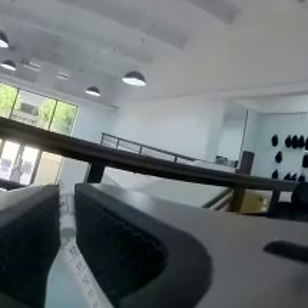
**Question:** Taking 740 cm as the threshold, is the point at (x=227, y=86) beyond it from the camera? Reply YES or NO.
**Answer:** NO.

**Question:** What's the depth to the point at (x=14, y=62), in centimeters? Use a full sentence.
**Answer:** Looking through the camera, the point at (x=14, y=62) is about 487.8 cm away.

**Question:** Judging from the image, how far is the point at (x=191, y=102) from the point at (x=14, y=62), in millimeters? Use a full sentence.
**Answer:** The straight-line distance between the point at (x=191, y=102) and the point at (x=14, y=62) is 4926 mm.

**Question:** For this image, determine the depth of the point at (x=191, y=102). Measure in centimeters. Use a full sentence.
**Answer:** Along the camera's viewing axis, the point at (x=191, y=102) is 503.1 cm out.

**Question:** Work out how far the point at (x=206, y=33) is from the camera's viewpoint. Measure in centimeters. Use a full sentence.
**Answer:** From where the picture was taken, the point at (x=206, y=33) is about 459.7 cm away.

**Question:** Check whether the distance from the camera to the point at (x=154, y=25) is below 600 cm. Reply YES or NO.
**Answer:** YES.

